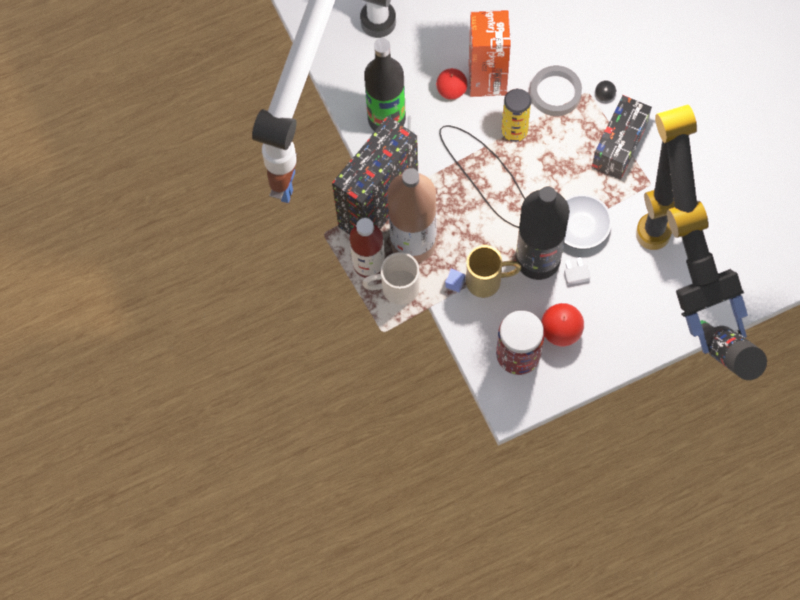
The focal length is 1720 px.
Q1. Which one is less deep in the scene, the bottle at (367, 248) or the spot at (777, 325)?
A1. the bottle at (367, 248)

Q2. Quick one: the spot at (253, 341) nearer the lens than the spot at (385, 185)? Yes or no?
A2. no

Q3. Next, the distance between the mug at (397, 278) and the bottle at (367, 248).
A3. 0.15m

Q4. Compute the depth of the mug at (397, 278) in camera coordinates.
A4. 3.28m

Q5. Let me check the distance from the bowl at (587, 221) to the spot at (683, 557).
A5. 1.05m

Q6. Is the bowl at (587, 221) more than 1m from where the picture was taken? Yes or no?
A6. yes

